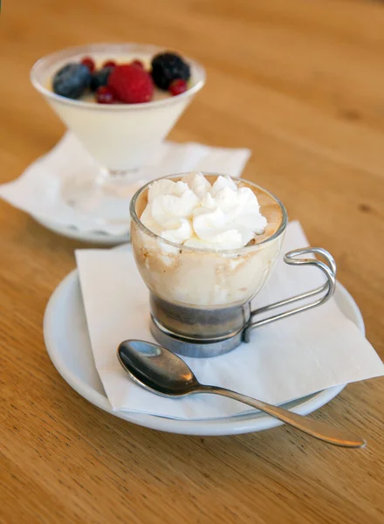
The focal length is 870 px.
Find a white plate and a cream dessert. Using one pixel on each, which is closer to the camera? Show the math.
White plate: pixel (91, 388), depth ~ 39.5 cm
Cream dessert: pixel (116, 120), depth ~ 54.6 cm
Comparison: 39.5 < 54.6
Closer: white plate
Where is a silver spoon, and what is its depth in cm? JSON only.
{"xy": [185, 382], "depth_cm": 40.1}
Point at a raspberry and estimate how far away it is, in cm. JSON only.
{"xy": [131, 84], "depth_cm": 54.4}
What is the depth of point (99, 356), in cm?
42.0
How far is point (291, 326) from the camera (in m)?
0.449
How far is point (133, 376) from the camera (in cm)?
40.3
